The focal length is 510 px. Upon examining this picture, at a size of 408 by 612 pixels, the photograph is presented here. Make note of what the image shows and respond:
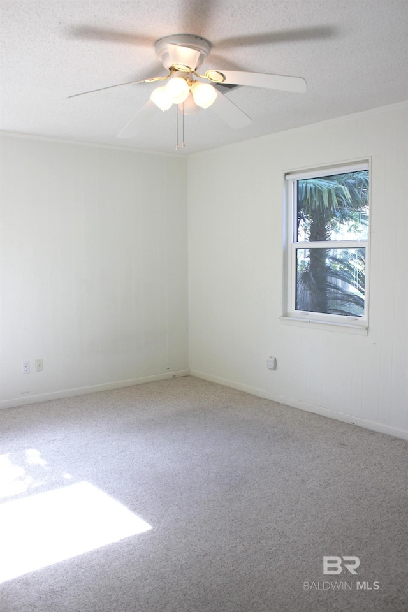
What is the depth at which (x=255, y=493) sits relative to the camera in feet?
9.27

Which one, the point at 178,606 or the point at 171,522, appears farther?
the point at 171,522

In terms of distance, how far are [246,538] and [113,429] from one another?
171cm

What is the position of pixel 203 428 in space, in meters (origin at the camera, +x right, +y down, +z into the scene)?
(0.00, 0.92, 3.87)

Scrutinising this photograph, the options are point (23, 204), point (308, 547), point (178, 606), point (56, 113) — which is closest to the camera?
point (178, 606)

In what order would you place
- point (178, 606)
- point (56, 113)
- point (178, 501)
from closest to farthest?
point (178, 606) < point (178, 501) < point (56, 113)

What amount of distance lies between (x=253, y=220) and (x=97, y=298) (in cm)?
163

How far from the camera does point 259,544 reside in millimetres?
2348

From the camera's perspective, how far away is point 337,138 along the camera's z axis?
153 inches

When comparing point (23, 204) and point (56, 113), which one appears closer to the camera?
point (56, 113)

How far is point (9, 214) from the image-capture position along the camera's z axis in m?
4.29

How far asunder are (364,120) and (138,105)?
162cm

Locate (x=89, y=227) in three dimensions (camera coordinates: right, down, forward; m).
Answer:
(-1.06, -0.73, 4.75)

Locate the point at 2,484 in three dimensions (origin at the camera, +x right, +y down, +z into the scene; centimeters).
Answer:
(-117, 104, 298)

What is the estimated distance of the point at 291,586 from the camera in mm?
2055

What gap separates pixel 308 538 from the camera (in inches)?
94.1

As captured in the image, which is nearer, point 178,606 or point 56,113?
point 178,606

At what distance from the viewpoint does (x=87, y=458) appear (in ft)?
10.9

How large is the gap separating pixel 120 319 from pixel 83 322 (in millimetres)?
384

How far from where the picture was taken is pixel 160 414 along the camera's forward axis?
4227 millimetres

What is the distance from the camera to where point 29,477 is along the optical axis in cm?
304

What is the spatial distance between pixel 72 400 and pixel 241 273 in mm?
1943

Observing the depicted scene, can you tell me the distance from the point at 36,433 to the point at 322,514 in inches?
86.0
